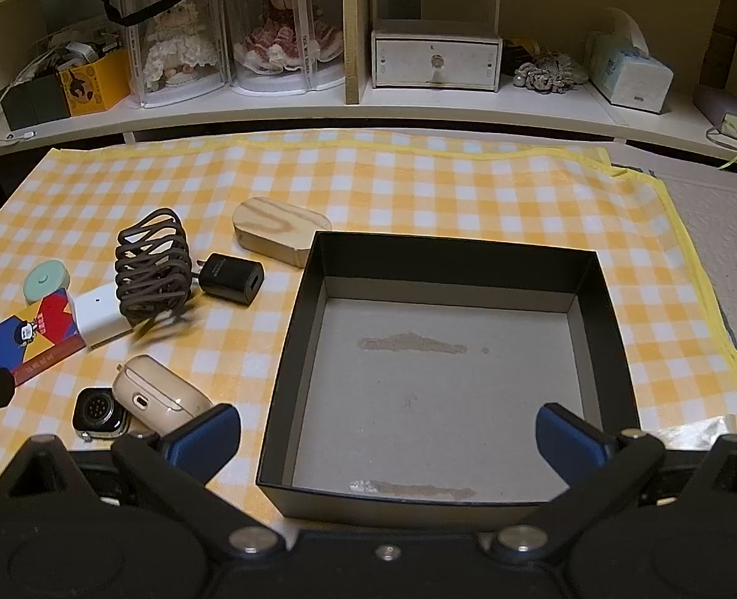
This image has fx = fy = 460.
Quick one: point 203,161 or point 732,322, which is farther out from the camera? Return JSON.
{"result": "point 203,161"}
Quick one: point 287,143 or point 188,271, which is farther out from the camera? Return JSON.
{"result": "point 287,143"}
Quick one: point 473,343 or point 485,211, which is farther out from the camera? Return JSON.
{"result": "point 485,211"}
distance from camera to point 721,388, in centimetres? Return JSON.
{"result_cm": 26.6}
